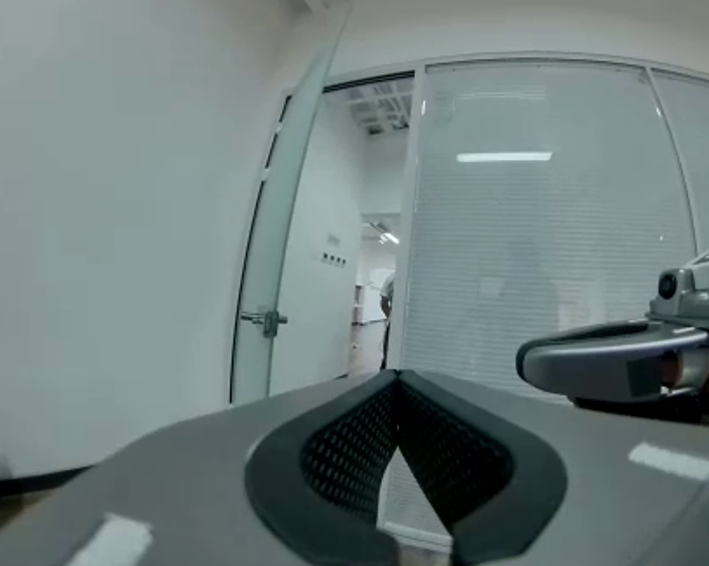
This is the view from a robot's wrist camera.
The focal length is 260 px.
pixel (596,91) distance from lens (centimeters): 65.2
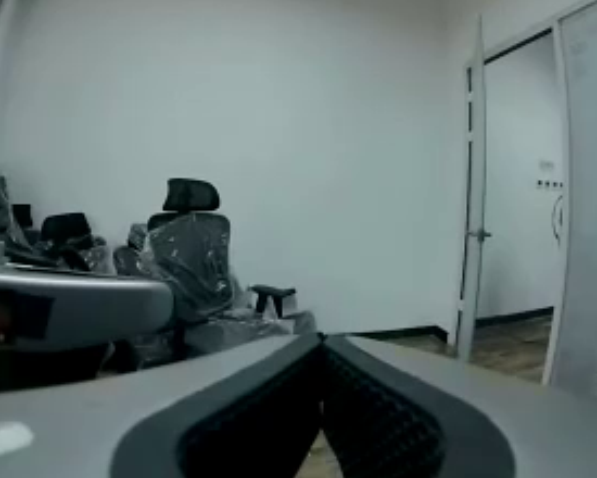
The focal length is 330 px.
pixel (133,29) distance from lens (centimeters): 190.4
